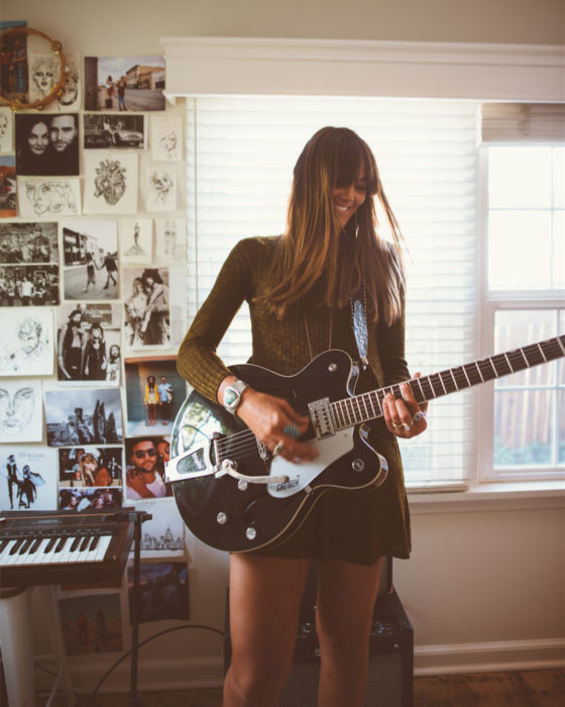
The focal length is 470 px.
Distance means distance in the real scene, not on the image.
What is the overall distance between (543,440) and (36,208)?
92.0 inches

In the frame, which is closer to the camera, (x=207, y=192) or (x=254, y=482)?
(x=254, y=482)

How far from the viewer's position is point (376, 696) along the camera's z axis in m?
1.53

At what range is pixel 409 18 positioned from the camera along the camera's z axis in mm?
1846

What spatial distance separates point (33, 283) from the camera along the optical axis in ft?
5.92

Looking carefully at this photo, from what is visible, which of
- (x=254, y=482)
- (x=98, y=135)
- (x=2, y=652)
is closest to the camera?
(x=254, y=482)

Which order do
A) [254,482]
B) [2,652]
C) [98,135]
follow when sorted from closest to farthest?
[254,482] → [2,652] → [98,135]

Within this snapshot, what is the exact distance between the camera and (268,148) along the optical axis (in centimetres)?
184

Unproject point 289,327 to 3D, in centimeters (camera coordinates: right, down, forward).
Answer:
(2, -6, 115)

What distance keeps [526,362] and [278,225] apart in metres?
1.13

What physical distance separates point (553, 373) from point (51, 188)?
2.23m

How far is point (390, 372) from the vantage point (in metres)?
1.28

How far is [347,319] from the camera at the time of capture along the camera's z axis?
1173 millimetres

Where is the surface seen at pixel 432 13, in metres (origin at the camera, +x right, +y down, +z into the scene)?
(0.60, -1.35, 1.85)

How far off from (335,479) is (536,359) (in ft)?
1.68

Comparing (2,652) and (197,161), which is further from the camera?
(197,161)

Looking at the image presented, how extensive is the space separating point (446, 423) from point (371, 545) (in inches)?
39.1

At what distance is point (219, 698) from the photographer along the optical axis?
5.94 ft

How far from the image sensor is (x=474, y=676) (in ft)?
6.31

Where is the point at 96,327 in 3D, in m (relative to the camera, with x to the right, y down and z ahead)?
(-0.73, -0.10, 1.82)

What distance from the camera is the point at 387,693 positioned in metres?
1.53

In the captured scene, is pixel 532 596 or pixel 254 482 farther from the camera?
pixel 532 596

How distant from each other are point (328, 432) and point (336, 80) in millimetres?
1362
